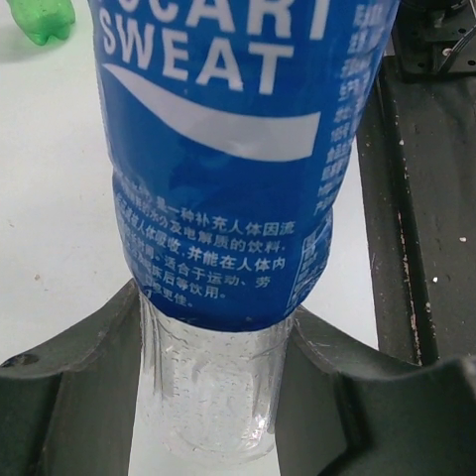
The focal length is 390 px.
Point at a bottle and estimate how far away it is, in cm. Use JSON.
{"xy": [43, 19], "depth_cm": 39.1}
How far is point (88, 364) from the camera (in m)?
0.074
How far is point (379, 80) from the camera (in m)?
0.348
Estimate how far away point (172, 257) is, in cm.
7.9
